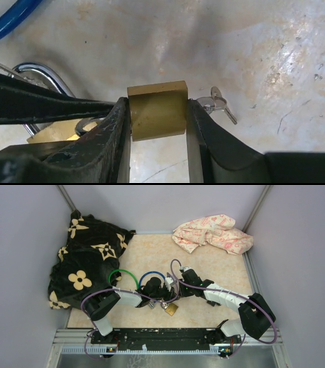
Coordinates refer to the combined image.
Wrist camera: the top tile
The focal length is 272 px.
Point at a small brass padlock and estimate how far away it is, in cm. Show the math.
Location: (157, 116)
Endpoints: (156, 83), (163, 137)
Apparent size = √((163 - 156)² + (137 - 83)²) = 54 px
Physical size ≈ 3.0 cm
Distance = focal length · physical size / apparent size = 272 · 3.0 / 54 = 15.1 cm
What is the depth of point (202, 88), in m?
0.185
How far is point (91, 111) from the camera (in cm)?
13.8
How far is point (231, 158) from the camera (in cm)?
7.1
